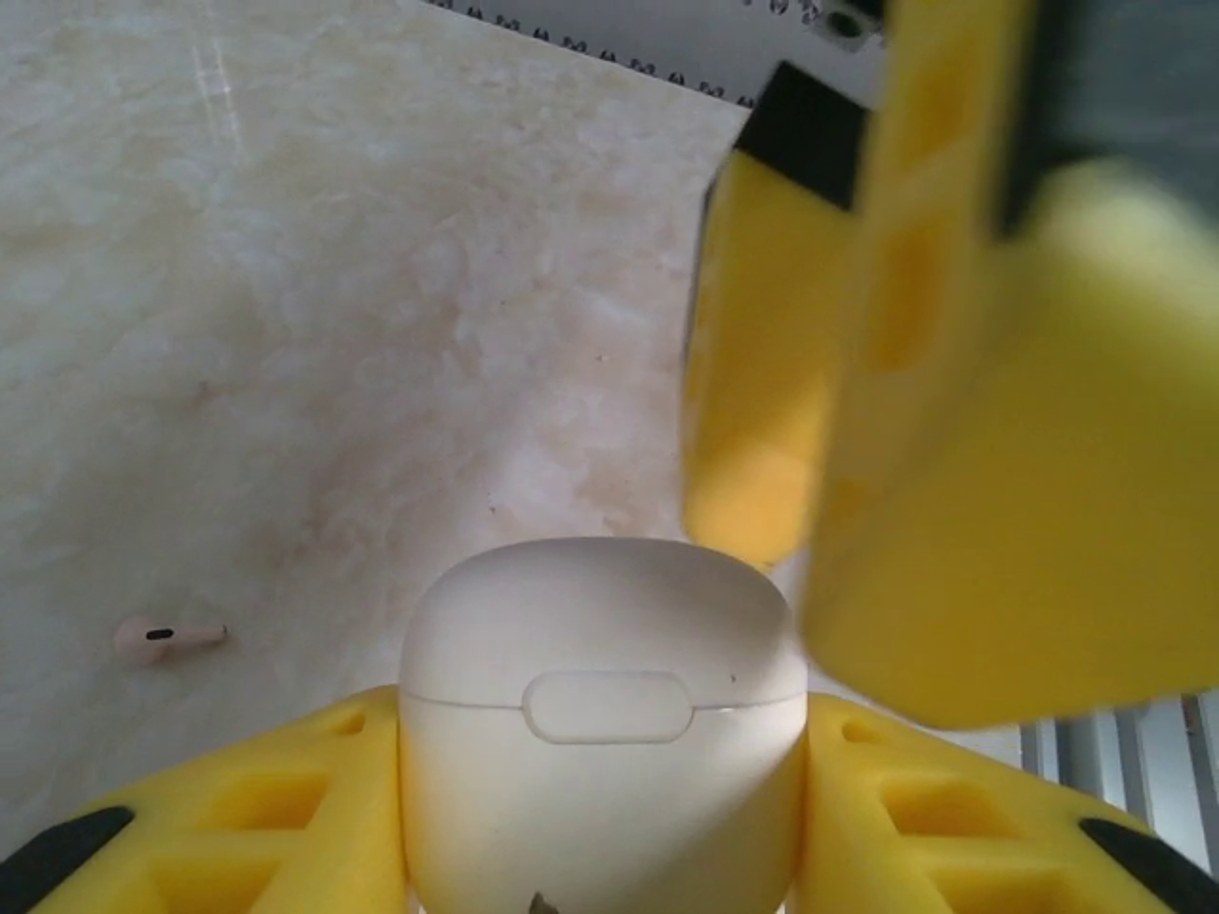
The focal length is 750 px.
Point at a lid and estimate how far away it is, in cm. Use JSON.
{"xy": [675, 614], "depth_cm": 7.8}
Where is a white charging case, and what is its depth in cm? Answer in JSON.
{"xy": [606, 703], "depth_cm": 7.3}
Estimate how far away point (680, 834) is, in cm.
7.3
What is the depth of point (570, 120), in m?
0.488
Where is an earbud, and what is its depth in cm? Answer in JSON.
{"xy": [141, 638], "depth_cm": 25.0}
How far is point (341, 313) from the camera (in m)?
0.356
